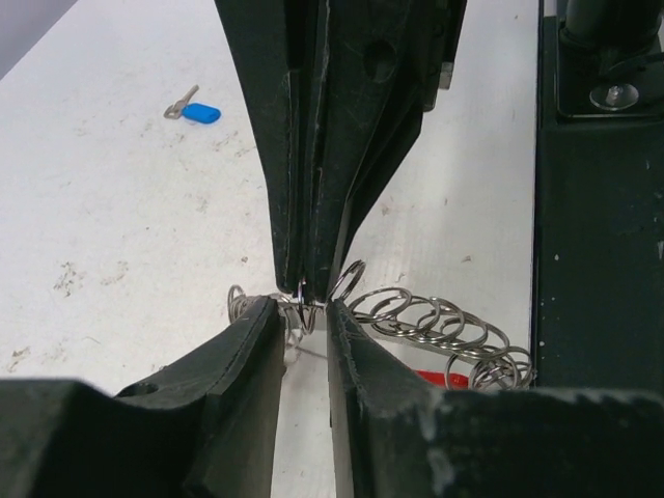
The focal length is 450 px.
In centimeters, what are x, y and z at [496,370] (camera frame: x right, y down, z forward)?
(8.9, 6.6, 24.5)

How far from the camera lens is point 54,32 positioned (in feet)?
2.25

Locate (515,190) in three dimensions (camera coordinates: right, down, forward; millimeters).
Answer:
(125, -40, 311)

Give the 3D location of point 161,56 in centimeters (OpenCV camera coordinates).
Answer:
(-21.2, -23.8, 54.9)

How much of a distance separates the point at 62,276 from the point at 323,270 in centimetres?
31.8

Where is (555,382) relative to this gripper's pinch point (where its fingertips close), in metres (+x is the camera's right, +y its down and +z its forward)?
(0.127, 0.051, 0.087)

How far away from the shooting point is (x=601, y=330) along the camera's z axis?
24.5 centimetres

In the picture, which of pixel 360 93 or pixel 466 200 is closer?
pixel 360 93

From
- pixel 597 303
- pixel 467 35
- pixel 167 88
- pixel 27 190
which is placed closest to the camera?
pixel 597 303

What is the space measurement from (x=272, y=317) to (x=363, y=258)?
0.18m

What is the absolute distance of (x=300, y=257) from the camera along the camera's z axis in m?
0.14

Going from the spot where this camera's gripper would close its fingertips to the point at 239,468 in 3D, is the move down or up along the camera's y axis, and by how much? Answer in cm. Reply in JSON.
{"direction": "down", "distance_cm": 2.3}

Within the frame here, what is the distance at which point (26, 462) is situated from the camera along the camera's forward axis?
29mm

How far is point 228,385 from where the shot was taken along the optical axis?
75 mm

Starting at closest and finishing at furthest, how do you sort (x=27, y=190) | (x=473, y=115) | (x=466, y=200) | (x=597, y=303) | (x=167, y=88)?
(x=597, y=303)
(x=466, y=200)
(x=473, y=115)
(x=27, y=190)
(x=167, y=88)

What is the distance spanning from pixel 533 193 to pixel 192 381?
286 millimetres

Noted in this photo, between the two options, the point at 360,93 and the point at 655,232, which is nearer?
the point at 360,93

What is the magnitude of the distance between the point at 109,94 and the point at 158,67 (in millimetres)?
66

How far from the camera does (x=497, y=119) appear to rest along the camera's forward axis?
0.35 meters

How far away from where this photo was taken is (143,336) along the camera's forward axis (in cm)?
31.2

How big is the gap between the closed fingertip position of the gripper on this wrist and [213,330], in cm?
17.2

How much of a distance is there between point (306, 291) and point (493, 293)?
0.530 feet

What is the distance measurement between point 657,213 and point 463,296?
0.13 meters

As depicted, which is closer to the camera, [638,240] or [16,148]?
[638,240]

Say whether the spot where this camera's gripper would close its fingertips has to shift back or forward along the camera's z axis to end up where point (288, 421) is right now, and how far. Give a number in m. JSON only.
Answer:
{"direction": "forward", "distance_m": 0.106}

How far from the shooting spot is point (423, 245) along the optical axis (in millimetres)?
302

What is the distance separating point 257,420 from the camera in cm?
10.3
